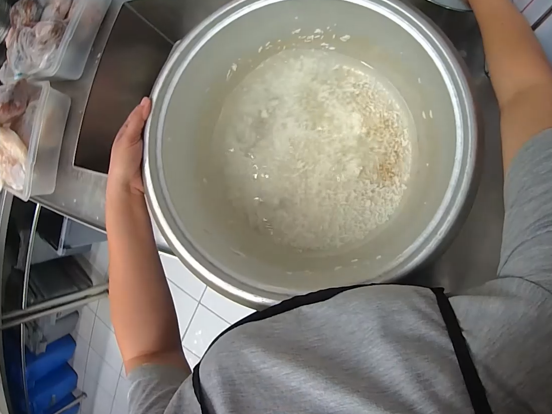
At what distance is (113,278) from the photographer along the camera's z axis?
318mm

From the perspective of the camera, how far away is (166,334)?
0.315m

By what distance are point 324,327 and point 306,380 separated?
5.3 centimetres

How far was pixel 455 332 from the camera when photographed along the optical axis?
172 mm

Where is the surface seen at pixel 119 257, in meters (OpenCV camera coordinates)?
(-0.181, 0.058, 0.317)

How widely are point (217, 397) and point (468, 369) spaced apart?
0.563ft

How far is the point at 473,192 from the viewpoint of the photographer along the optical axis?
250 millimetres

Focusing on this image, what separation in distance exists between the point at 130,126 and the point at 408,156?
376 mm

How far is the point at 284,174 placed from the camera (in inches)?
17.64

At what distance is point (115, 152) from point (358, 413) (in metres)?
0.351

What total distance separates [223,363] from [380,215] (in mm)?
302

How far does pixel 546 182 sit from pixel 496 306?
9.4cm

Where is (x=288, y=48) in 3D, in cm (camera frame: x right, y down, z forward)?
(1.3, -24.2, 42.8)

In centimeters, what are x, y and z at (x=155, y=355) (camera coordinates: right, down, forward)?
(-13.9, 16.5, 29.7)

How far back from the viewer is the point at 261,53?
1.381 ft

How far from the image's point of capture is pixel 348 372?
0.608ft

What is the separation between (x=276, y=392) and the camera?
0.189 meters

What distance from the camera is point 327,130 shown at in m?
0.429
